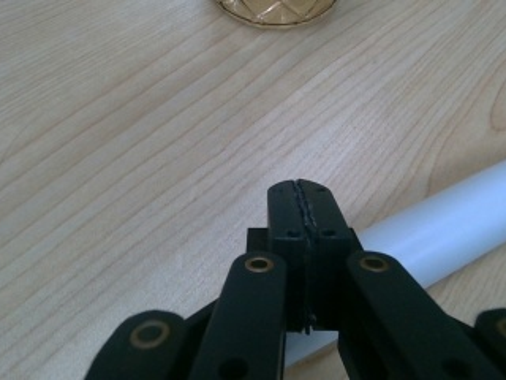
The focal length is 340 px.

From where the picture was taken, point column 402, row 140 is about 143 millimetres away.
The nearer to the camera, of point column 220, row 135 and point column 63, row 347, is point column 63, row 347.
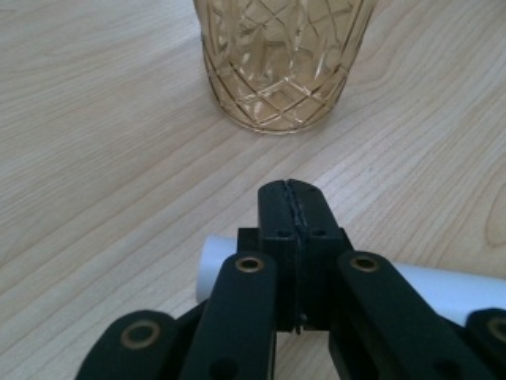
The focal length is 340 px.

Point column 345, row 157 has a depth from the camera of 168 millimetres.
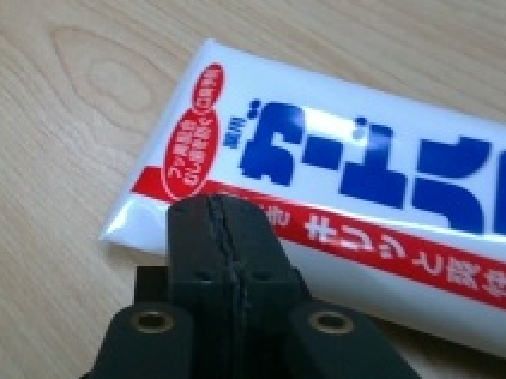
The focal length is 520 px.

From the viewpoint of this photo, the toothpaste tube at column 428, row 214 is 109 millimetres away.
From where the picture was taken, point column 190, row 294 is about 74 millimetres away.
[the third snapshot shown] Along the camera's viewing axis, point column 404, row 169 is 114 millimetres out.
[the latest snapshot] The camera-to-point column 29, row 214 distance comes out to 128 millimetres.
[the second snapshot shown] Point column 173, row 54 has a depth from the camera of 198 millimetres.
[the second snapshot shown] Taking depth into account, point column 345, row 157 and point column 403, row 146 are 31 millimetres apart.
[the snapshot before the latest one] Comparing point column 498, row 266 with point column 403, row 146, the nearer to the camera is point column 498, row 266.
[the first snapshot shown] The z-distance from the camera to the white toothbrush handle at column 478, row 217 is 119 millimetres.
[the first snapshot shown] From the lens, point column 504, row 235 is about 122 millimetres away.
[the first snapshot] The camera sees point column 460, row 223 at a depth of 118 millimetres.
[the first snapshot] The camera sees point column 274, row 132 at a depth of 144 millimetres.
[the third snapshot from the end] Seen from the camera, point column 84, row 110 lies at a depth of 148 millimetres.
